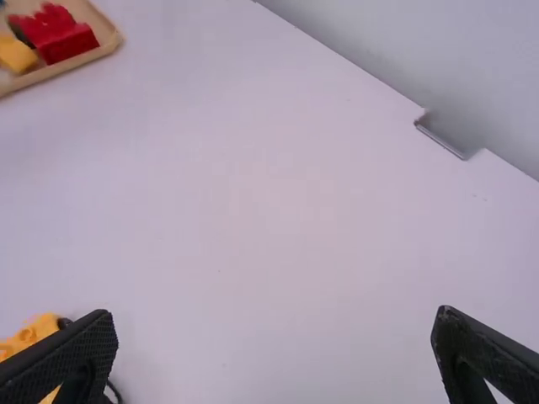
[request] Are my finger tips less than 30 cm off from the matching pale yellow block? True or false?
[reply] False.
